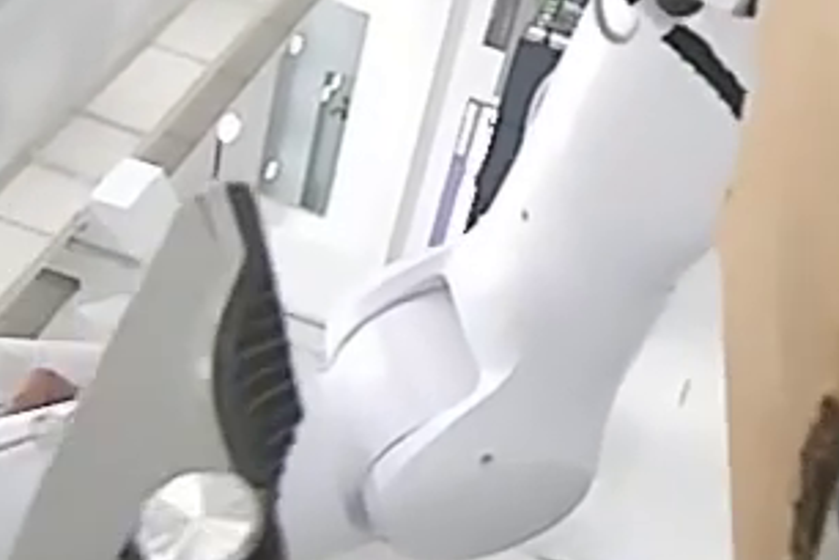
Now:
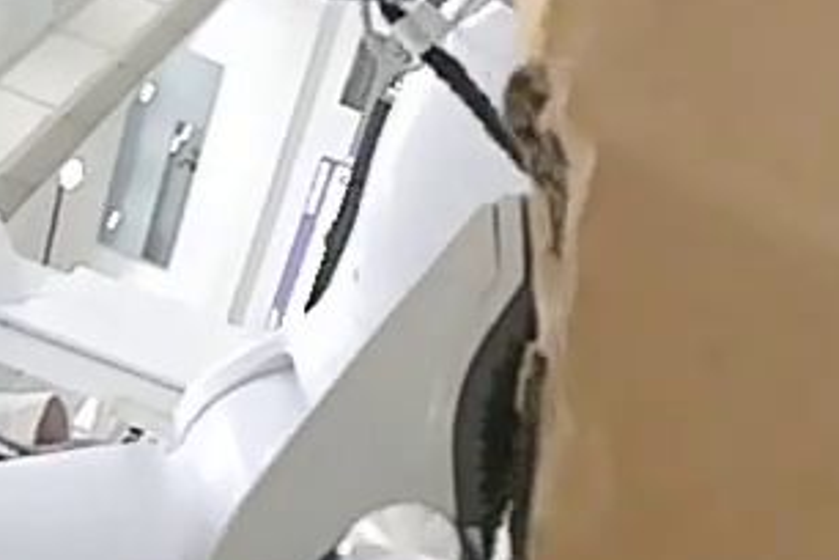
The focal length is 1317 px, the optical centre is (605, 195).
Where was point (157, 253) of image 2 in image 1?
[314, 201]
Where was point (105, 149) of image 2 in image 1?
[260, 102]
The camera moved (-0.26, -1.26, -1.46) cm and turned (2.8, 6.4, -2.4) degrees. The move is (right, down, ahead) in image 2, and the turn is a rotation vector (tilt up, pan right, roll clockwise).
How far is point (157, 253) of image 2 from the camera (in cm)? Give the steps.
Match in image 1: (314, 201)
Lens distortion: small
Without the rotation = (314, 201) rotated by (-2.8, -6.4, 2.4) degrees = (153, 251)
Disparity in x = 153 - 157 = -4 px, too small to triangulate
Depth ≈ 594.5 cm
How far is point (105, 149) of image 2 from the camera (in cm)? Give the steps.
Match in image 1: (260, 102)
Lens distortion: small
Without the rotation = (260, 102) rotated by (-2.8, -6.4, 2.4) degrees = (102, 146)
Disparity in x = 102 - 105 = -3 px, too small to triangulate
Depth ≈ 605.6 cm
